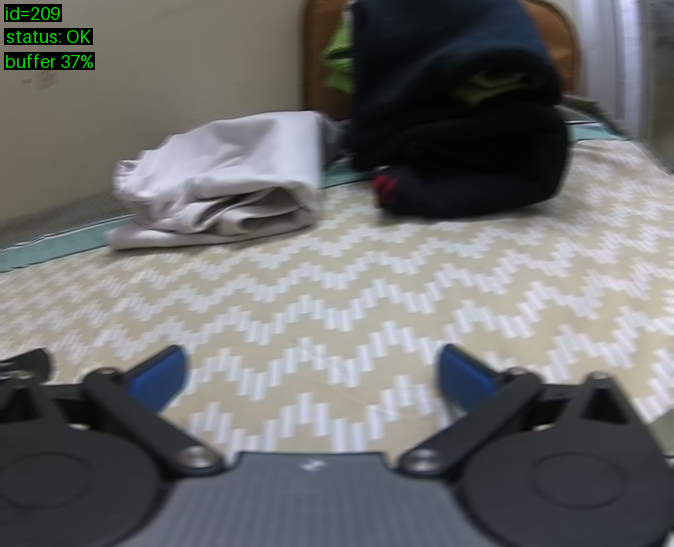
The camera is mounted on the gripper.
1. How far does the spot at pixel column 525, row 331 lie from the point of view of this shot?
approx. 14.6 cm
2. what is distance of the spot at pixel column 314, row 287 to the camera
approx. 19.6 cm
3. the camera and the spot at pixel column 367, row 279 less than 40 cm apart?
yes
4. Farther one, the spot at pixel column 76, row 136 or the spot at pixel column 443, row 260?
the spot at pixel column 76, row 136
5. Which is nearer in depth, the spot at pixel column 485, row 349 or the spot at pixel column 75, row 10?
the spot at pixel column 485, row 349
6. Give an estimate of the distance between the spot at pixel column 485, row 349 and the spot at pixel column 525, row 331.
approx. 2.1 cm
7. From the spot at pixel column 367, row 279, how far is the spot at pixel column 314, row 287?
approx. 2.7 cm
